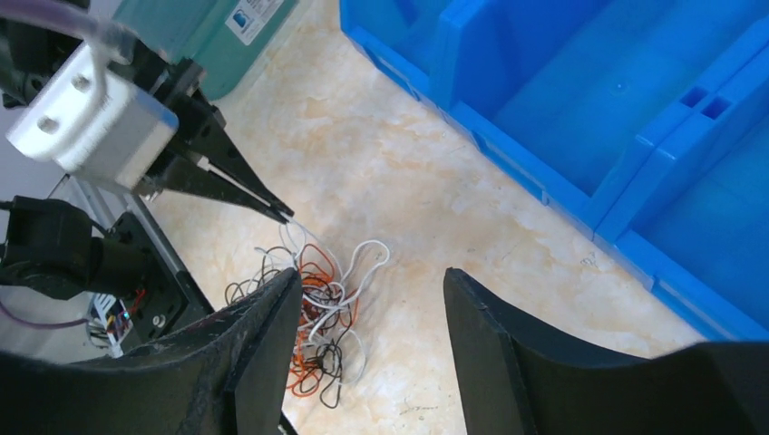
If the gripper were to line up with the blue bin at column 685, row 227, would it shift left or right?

Right

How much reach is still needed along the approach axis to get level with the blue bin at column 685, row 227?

8.6 centimeters

